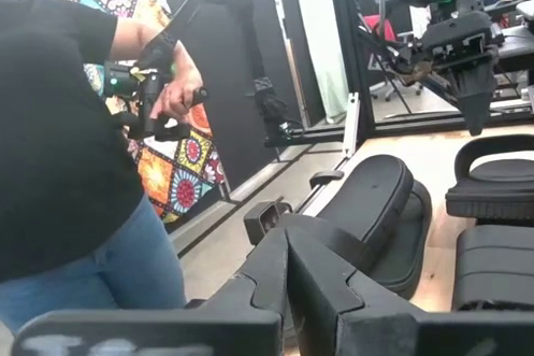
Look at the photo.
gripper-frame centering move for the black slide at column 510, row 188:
27 cm to the right, then 8 cm down
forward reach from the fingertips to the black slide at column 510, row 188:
25 cm
